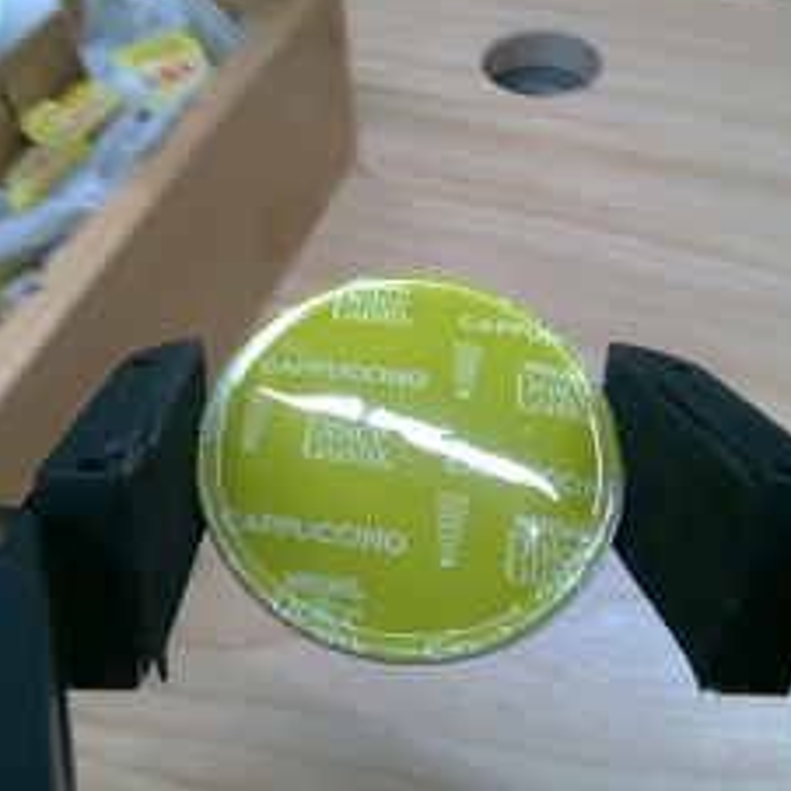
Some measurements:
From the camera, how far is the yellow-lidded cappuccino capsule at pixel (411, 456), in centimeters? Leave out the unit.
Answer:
8.2
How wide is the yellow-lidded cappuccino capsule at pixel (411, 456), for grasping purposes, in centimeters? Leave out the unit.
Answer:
4.5
